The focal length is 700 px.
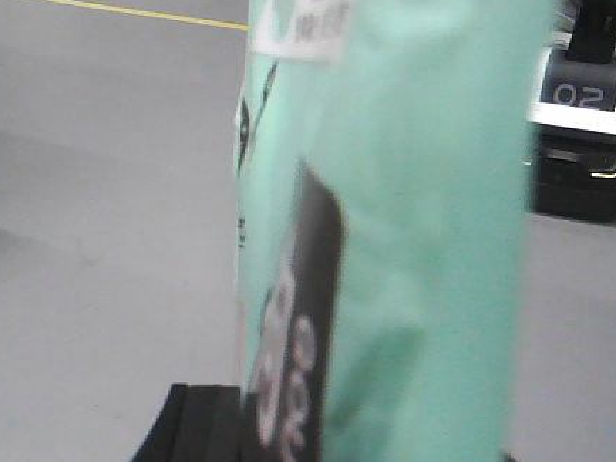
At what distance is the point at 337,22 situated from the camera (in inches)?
3.16

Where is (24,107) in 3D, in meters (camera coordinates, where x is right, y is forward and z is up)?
(-1.108, 2.764, 0.484)

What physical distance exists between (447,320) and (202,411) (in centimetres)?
5.6

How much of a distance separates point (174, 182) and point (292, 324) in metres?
2.24

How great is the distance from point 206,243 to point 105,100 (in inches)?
43.77

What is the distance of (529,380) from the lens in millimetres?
1520

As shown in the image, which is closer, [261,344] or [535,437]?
[261,344]

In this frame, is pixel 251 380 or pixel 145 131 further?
pixel 145 131

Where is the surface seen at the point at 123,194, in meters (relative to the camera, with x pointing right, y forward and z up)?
(-0.585, 2.218, 0.116)

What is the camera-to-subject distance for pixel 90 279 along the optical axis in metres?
1.87

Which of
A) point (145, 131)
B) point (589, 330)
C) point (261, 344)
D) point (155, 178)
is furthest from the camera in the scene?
point (145, 131)

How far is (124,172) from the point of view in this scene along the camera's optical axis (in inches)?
91.55

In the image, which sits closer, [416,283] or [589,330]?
[416,283]

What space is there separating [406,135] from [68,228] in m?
2.13

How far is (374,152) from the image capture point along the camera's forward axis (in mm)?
68

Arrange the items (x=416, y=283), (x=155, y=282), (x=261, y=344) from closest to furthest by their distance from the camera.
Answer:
(x=416, y=283)
(x=261, y=344)
(x=155, y=282)

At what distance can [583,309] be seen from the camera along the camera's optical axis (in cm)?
170.9

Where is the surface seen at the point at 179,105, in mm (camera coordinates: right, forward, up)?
(-499, 2743, 487)

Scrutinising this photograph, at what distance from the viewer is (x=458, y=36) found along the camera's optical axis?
0.06 m

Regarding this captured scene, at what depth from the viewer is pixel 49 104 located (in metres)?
2.78

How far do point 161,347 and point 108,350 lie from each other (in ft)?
0.41

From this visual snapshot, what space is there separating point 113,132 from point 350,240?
2622 mm

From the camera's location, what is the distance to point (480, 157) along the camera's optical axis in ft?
0.21
